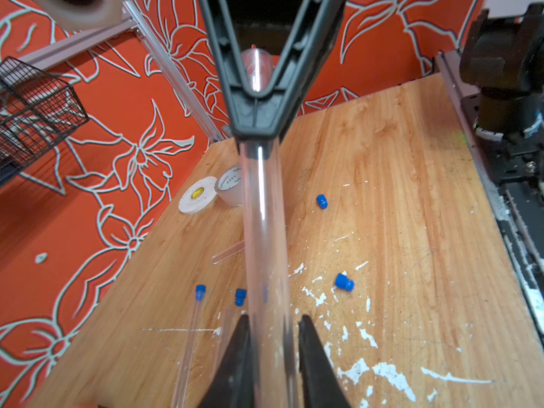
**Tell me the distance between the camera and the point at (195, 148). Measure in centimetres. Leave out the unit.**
84.2

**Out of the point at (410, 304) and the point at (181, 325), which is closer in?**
point at (410, 304)

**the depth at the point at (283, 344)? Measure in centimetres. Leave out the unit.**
8.1

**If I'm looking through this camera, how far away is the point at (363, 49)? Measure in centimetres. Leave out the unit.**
56.0

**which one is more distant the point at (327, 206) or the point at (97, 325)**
point at (97, 325)

